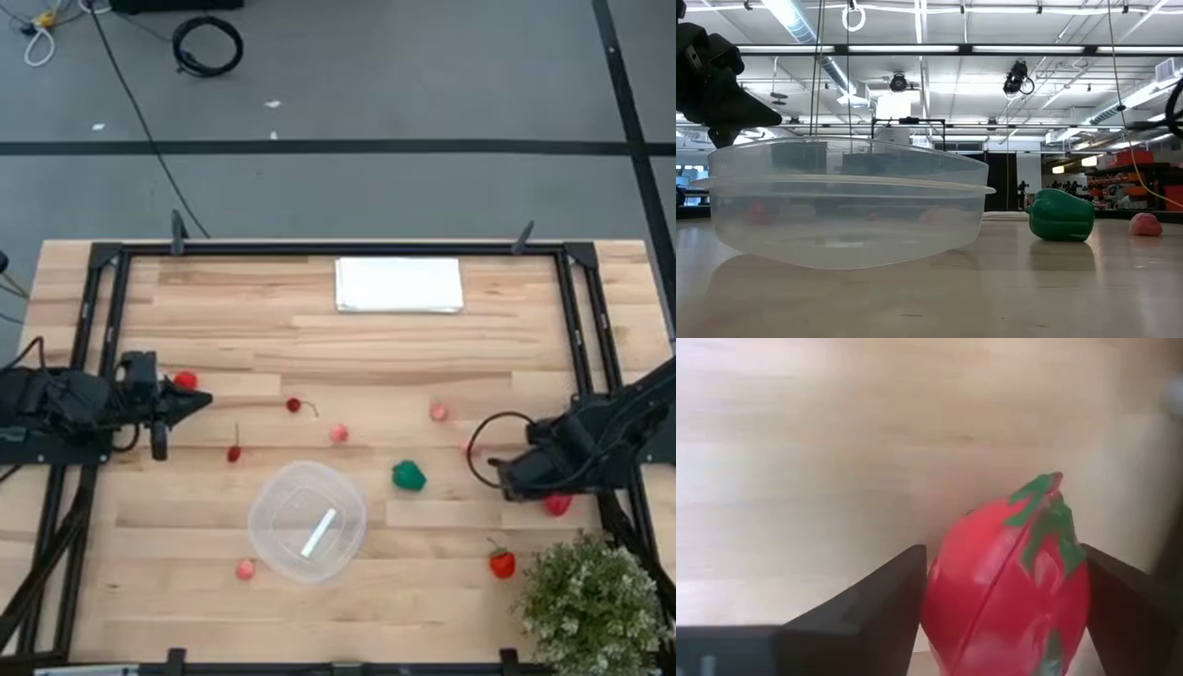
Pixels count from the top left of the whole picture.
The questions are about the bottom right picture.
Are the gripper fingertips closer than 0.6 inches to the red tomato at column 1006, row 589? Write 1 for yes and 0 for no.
0
